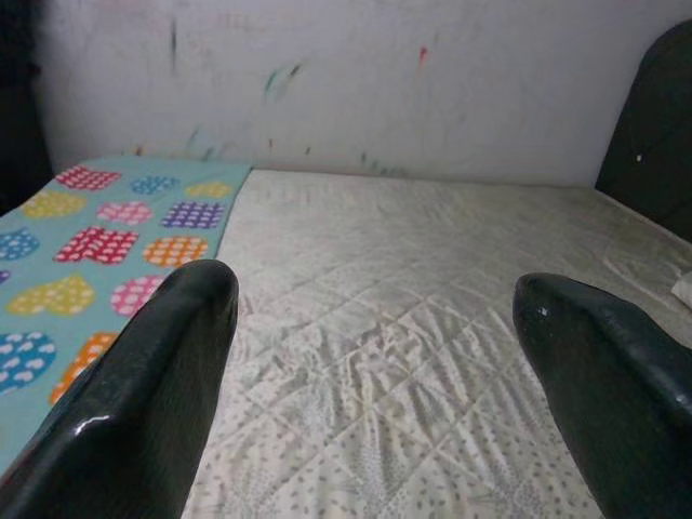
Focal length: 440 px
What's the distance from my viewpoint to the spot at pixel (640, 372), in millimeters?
Approx. 63mm
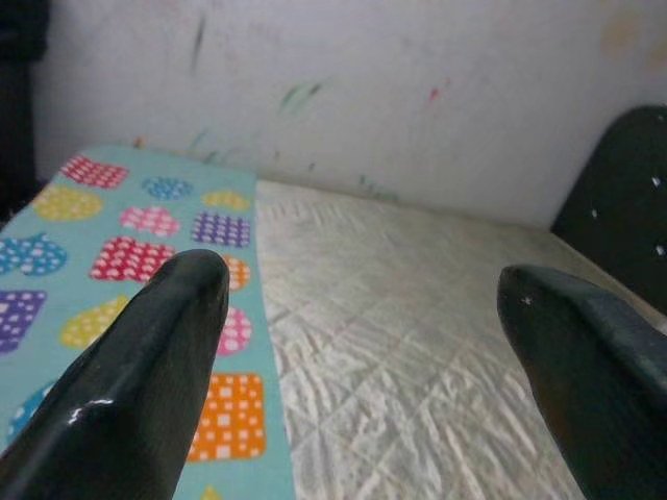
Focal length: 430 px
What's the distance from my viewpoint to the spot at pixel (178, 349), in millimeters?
Approx. 71mm
